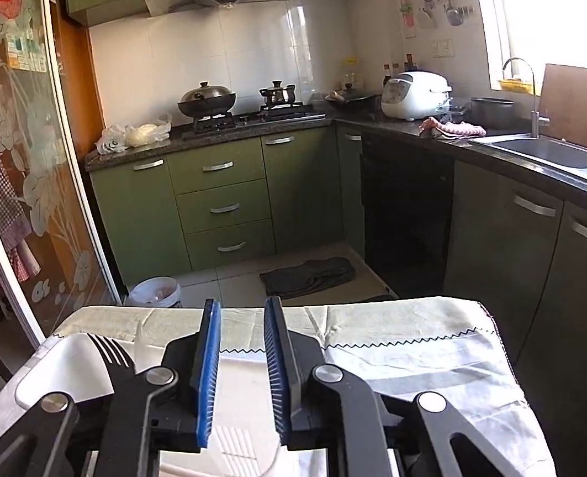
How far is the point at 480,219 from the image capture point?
2.809ft

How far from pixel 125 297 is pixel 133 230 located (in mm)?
402

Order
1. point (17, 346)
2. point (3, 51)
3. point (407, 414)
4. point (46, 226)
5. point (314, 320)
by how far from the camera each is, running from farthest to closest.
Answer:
point (17, 346)
point (46, 226)
point (3, 51)
point (314, 320)
point (407, 414)

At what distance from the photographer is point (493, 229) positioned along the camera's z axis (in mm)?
808

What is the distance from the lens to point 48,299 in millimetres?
877

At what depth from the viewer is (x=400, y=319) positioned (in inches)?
15.59

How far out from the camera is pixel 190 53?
70.41 inches

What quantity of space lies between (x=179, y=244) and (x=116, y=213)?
367 mm

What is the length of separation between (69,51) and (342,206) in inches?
68.05

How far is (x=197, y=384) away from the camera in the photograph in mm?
77

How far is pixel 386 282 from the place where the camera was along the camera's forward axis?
1.549 m

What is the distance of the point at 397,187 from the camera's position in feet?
4.108

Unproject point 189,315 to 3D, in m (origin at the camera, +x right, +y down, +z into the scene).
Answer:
(-0.138, 0.106, 0.438)

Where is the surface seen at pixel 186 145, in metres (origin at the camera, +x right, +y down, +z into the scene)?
(-0.497, -0.443, 1.507)

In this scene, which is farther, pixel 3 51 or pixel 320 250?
pixel 320 250

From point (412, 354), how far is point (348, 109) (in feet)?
5.377

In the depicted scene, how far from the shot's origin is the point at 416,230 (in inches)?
47.50

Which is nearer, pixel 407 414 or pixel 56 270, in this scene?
pixel 407 414

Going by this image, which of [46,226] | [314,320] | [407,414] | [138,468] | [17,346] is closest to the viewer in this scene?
[138,468]

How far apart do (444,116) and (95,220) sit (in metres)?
1.711

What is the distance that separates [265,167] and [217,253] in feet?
1.737

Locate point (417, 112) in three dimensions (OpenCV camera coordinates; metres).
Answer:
(0.540, -0.517, 1.302)

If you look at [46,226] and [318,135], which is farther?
[318,135]
